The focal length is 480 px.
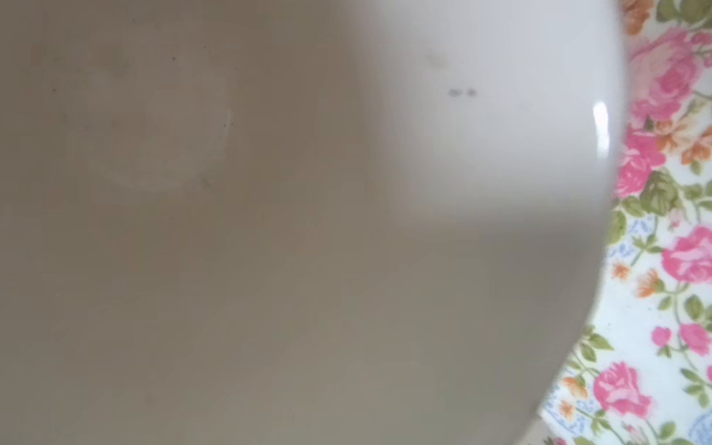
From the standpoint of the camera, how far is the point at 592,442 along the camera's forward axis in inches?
8.66

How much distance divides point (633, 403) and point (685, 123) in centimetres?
9.6

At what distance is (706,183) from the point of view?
0.19 meters

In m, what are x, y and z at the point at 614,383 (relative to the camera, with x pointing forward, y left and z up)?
(0.213, -0.092, -0.055)

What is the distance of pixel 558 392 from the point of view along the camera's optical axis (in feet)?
0.76

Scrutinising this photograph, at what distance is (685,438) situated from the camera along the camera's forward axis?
19.4cm

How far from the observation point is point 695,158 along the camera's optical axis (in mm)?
194

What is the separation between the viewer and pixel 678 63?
0.657 feet

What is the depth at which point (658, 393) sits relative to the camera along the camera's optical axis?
0.659ft

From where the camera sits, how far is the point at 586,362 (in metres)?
0.22

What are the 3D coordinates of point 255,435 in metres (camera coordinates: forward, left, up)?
(0.075, 0.016, -0.030)

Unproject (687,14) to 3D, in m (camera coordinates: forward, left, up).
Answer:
(0.199, -0.115, 0.072)

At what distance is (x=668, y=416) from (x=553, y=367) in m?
0.15

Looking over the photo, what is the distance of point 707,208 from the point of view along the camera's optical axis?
19.1cm
